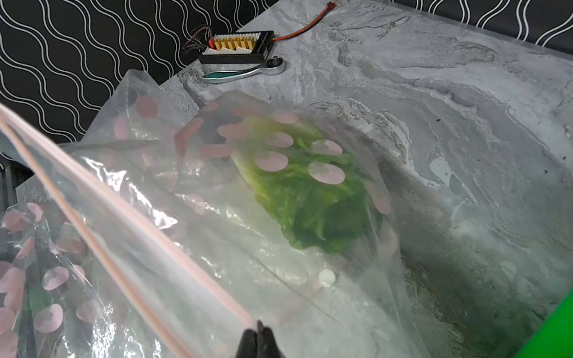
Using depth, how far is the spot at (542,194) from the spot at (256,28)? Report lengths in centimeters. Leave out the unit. 51.1
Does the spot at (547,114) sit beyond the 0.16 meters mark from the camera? yes
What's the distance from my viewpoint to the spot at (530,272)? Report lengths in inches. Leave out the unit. 10.6
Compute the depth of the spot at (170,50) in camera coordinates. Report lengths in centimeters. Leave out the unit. 57.8
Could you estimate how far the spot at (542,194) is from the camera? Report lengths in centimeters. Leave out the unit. 30.5
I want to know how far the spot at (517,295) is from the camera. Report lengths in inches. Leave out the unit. 10.2
